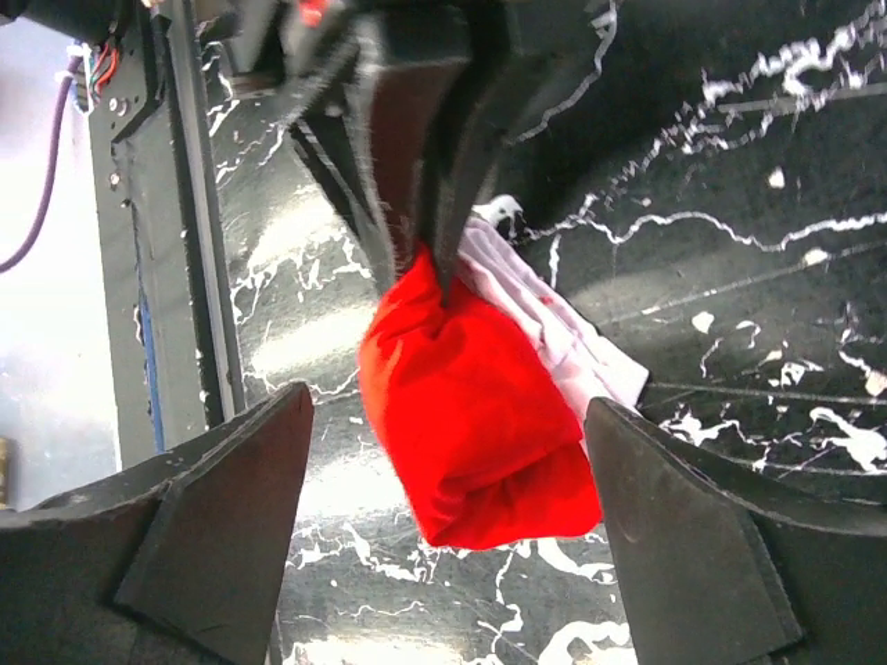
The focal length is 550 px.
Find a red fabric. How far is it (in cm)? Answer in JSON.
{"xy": [473, 421], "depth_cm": 15.8}
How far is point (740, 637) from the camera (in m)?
0.07
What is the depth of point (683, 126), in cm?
18.4
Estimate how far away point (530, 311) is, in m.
0.20
